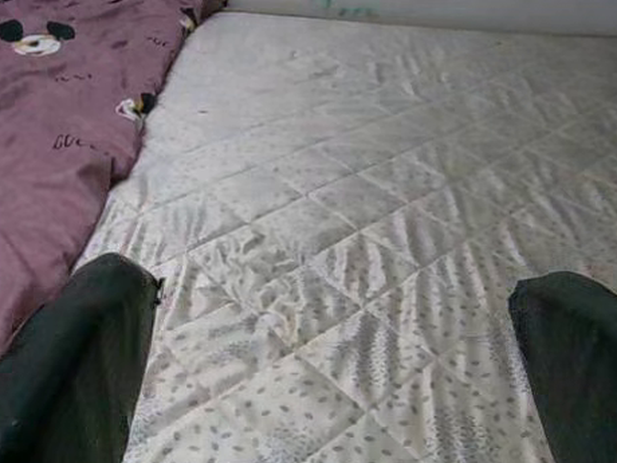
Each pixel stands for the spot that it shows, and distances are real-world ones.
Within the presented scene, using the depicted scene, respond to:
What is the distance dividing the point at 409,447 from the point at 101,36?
937mm

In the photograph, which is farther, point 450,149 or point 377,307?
point 450,149

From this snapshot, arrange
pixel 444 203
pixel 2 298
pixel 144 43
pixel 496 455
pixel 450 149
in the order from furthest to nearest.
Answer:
1. pixel 144 43
2. pixel 450 149
3. pixel 444 203
4. pixel 2 298
5. pixel 496 455

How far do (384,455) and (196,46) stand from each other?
915 millimetres

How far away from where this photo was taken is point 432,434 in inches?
18.55

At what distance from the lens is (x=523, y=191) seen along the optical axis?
2.588 feet

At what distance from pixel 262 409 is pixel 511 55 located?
1.00m

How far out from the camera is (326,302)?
1.922 feet

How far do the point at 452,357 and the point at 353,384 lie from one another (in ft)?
0.36

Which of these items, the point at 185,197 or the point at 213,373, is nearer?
the point at 213,373

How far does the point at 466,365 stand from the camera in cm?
53.3

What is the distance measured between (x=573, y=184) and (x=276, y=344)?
1.745 ft

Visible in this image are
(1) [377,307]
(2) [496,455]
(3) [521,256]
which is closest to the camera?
(2) [496,455]

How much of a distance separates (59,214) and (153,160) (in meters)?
0.18

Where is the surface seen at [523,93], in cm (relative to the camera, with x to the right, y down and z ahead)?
(40.0, -25.6, 104.4)

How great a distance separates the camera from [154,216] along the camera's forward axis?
0.68 metres

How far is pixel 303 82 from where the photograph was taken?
101.4cm

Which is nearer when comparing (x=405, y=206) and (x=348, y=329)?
(x=348, y=329)

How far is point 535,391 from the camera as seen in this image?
9.9cm

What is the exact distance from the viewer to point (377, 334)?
556 mm

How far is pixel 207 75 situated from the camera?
1.01m

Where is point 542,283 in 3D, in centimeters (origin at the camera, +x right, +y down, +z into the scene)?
(4.2, 1.0, 9.9)

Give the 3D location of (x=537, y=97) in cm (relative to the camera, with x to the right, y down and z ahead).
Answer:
(42.2, -24.7, 103.7)
